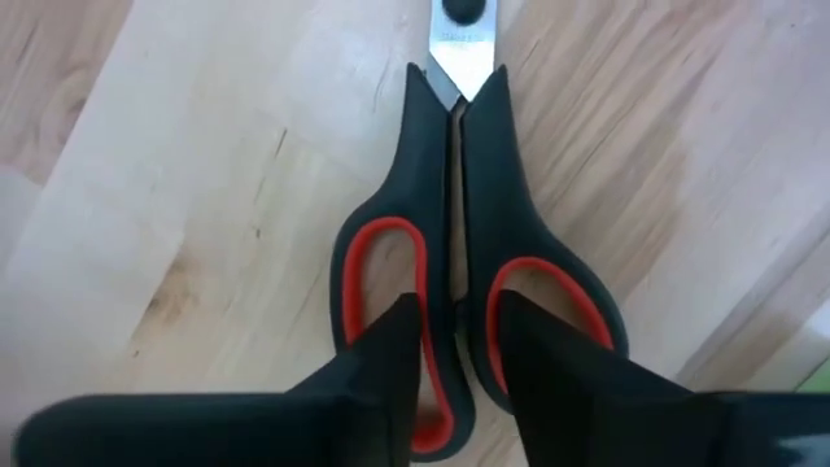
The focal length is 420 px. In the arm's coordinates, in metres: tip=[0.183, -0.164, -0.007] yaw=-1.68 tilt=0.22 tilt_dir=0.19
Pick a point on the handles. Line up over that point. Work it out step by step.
Handles: at (436, 247)
Where the gripper would land: (457, 310)
Error right in the picture ≈ -0.006 m
Error up in the picture ≈ 0.016 m
Picture right, in the arm's axes = (cos(yaw), sin(yaw)) = (cos(-1.68), sin(-1.68)) = (-0.109, -0.994)
Picture up, in the arm's axes = (-sin(yaw), cos(yaw)) = (0.994, -0.109)
Move = error right × picture right + error up × picture up = -0.006 × (-0.109, -0.994) + 0.016 × (0.994, -0.109) = (0.017, 0.004) m
Target = tip + move = (0.183, -0.164) + (0.017, 0.004) = (0.200, -0.160) m
Length of the move = √(0.017² + 0.004²) = 0.017 m
Already lined up (within 0.02 m)? 0.017 < 0.02, so yes
